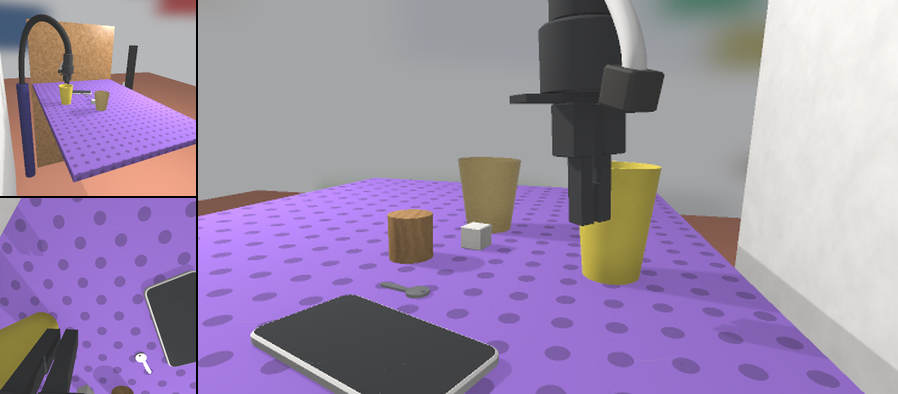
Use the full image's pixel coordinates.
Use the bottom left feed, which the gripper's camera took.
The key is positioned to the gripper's right.
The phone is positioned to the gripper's right.
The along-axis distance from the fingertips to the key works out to 5.8 centimetres.
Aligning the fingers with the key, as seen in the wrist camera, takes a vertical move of 9.6 centimetres down.
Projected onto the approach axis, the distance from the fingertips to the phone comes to 5.2 centimetres.
